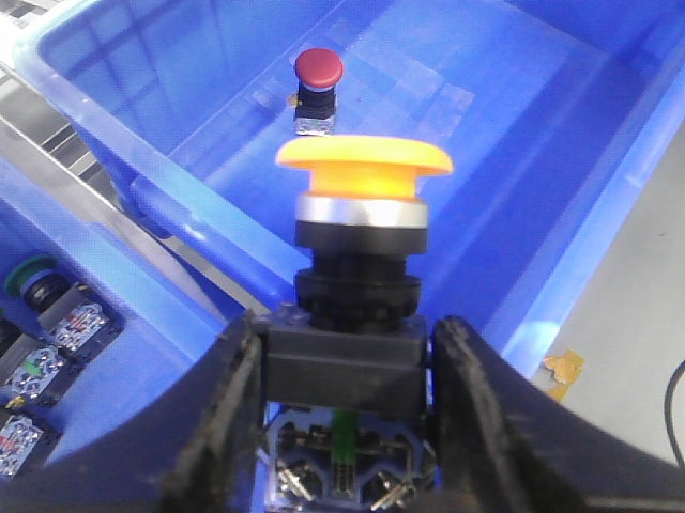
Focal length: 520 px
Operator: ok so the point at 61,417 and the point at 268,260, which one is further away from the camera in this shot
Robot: the point at 61,417
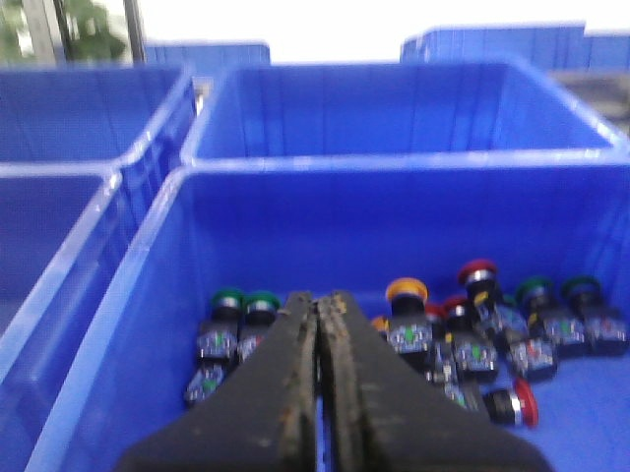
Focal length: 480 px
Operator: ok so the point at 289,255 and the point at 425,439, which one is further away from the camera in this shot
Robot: the point at 289,255
